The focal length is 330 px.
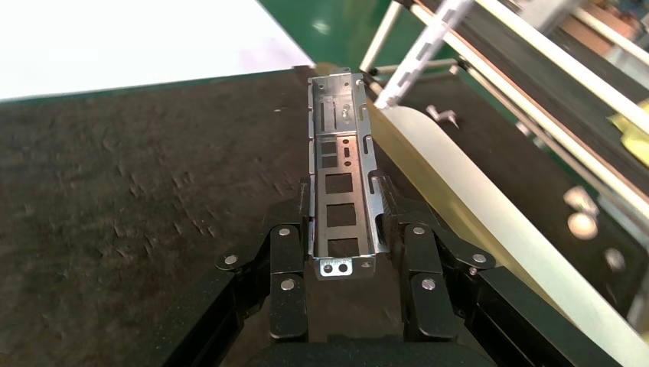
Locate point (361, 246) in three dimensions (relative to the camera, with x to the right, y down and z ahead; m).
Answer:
(0.016, 0.026, 0.148)

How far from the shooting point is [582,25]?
46.53 inches

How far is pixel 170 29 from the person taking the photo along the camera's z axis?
1.255 feet

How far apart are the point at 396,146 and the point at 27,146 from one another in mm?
299

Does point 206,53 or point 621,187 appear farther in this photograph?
point 621,187

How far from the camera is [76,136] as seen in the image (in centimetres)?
23.1

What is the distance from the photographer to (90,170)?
22.0cm

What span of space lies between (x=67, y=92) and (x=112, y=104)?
31 millimetres

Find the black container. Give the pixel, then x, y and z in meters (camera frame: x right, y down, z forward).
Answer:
(130, 199), at (-0.128, 0.008, 0.218)

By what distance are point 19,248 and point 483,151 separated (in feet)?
4.283

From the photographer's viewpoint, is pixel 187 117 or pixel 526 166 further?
pixel 526 166

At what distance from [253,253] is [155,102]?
0.223 meters

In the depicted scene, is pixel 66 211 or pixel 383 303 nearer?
pixel 66 211

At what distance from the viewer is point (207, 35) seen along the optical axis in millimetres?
408

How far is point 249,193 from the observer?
25.7 centimetres

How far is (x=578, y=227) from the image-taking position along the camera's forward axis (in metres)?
1.129

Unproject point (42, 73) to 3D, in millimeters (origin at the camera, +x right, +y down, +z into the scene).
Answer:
(-238, -96, 277)

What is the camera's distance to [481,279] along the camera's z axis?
9.9 centimetres
